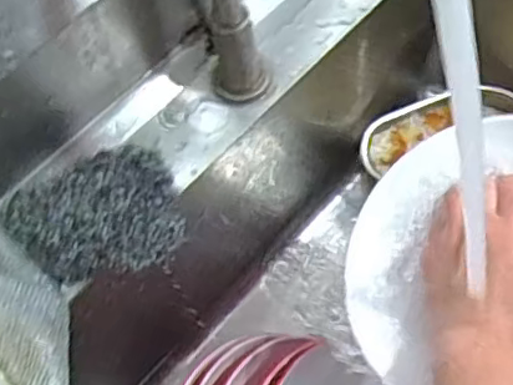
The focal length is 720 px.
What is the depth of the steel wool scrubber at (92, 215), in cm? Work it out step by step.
Endpoints: (14, 241), (170, 170)
True span ≈ 10.8 cm
Span in pixels = sqrt((170 - 14)^2 + (241 - 170)^2) = 171 px
Distance = focal length * true span / span in pixels = 720 * 10.8 / 171 = 45.5 cm
